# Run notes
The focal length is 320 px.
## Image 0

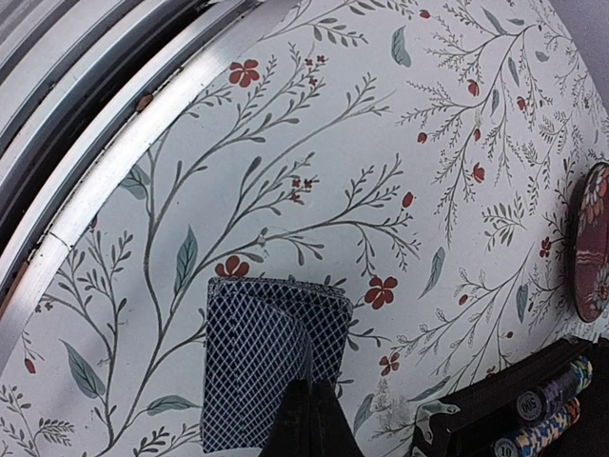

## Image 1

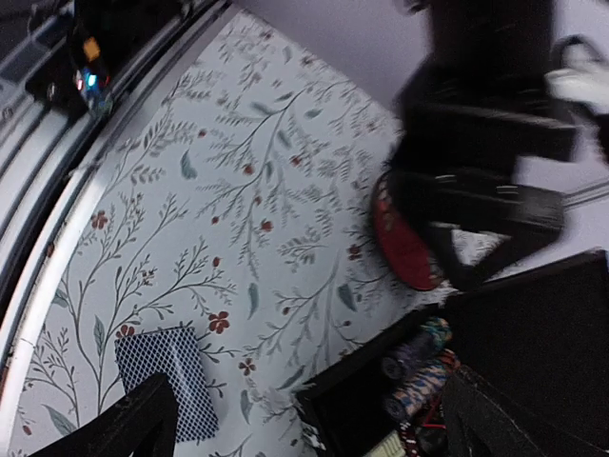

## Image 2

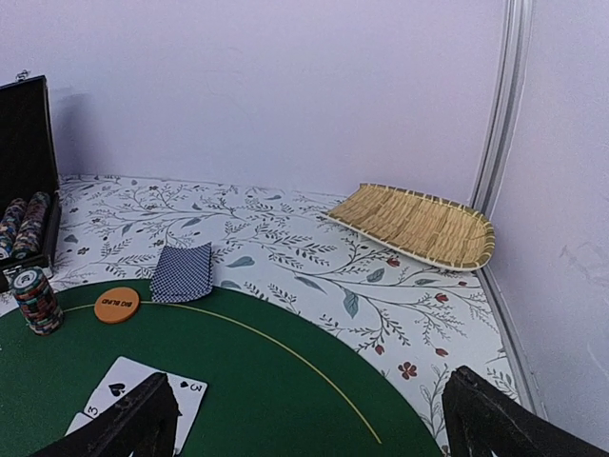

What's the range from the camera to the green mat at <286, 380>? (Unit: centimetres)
Approximately 22.5 centimetres
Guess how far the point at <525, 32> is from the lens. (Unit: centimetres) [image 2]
Approximately 31.4 centimetres
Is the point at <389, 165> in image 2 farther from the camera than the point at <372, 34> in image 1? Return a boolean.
True
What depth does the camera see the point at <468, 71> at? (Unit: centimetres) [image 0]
Approximately 17.7 centimetres
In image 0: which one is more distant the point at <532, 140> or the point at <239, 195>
The point at <532, 140>
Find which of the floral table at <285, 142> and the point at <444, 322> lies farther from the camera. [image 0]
The point at <444, 322>
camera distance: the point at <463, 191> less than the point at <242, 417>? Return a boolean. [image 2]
False
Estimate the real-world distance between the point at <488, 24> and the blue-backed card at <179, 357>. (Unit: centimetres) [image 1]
Approximately 26.1 centimetres
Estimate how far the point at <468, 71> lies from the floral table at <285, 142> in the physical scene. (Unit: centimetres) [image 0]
Approximately 13.6 centimetres
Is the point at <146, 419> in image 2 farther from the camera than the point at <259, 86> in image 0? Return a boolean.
False
